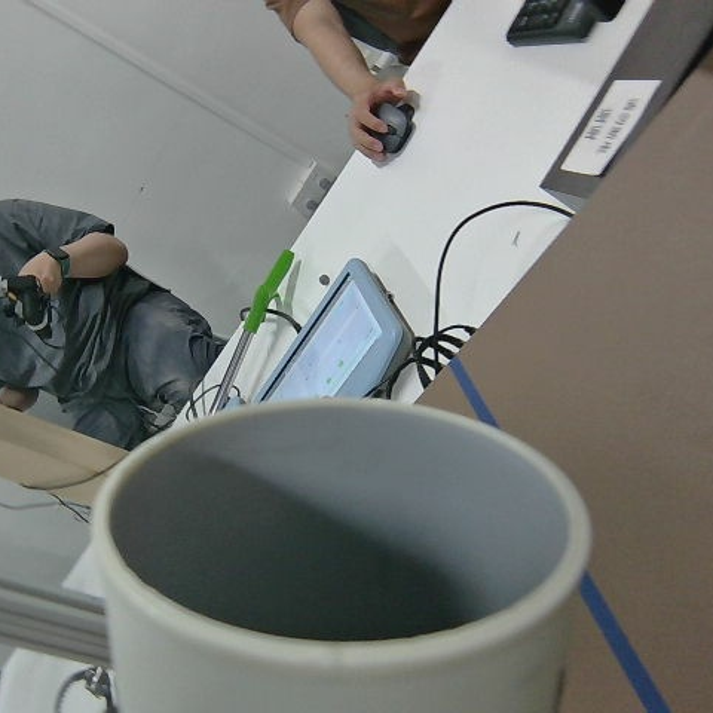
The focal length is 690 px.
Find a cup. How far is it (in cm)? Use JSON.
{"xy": [329, 556], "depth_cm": 16.1}
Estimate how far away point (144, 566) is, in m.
0.14
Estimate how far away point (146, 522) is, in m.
0.14
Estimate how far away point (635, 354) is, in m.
0.40
